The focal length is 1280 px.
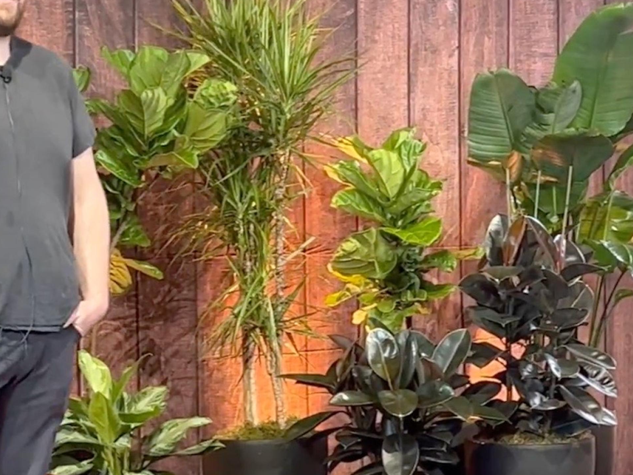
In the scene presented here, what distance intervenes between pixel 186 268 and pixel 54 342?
172cm

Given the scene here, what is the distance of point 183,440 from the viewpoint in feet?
13.1

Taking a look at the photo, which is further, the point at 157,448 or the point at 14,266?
the point at 157,448

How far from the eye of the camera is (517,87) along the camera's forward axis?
12.9 feet

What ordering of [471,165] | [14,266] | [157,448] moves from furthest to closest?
[471,165]
[157,448]
[14,266]

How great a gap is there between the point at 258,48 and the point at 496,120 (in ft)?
2.57

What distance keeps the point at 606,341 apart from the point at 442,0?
1300mm

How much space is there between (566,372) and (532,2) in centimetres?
140

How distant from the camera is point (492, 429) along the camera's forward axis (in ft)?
12.6

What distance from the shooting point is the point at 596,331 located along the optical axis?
4.17 m

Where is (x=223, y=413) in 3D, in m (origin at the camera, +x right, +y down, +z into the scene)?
(-0.30, 0.56, 4.09)

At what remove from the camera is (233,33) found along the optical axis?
12.4 ft

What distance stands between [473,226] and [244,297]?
95 cm

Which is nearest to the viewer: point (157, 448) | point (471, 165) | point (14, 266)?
point (14, 266)

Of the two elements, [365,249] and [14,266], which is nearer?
[14,266]

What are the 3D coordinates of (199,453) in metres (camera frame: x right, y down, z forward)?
(-0.33, 0.61, 3.61)

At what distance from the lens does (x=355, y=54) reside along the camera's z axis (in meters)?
4.21

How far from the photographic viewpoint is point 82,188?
2.52m

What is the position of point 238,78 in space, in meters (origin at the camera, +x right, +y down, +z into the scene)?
(-0.23, -0.47, 3.78)

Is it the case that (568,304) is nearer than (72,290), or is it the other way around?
(72,290)

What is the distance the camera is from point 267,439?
3747 mm

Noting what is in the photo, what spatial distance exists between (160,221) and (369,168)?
0.68 m

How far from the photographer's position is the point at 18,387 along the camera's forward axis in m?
2.34
